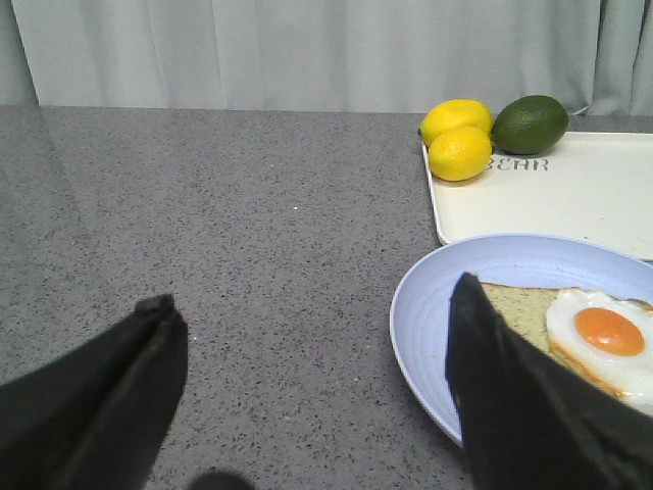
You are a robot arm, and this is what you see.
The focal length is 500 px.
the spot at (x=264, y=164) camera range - 0.598 m
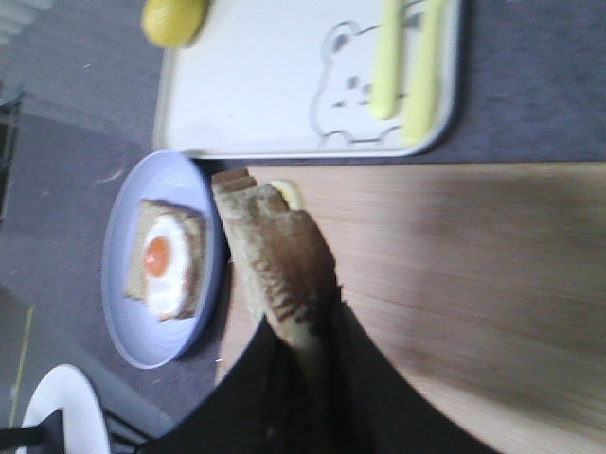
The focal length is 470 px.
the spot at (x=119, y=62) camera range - 0.683 m
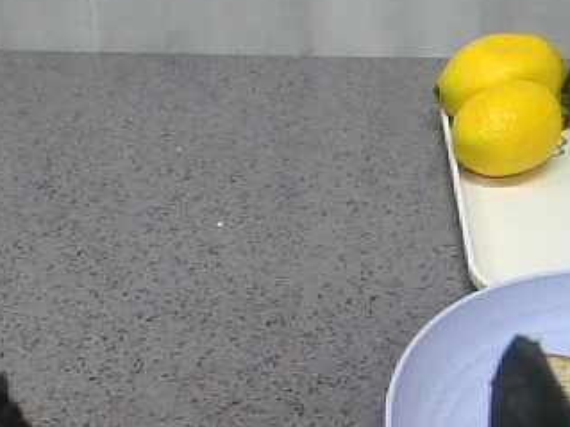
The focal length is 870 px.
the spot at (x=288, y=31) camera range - 0.745 m
